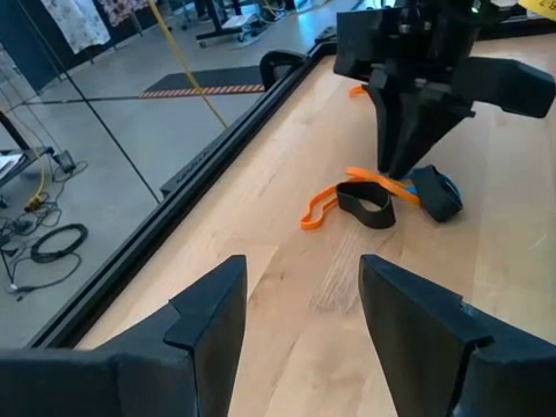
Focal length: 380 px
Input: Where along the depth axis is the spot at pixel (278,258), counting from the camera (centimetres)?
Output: 29.5 centimetres
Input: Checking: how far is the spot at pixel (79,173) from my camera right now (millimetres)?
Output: 2624 millimetres
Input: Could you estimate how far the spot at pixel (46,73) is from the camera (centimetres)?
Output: 455.6 centimetres
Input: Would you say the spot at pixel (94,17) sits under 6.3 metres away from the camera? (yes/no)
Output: yes
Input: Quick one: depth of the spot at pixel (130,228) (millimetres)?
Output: 1923 millimetres
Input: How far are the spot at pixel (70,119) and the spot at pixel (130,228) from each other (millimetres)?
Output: 2272 millimetres
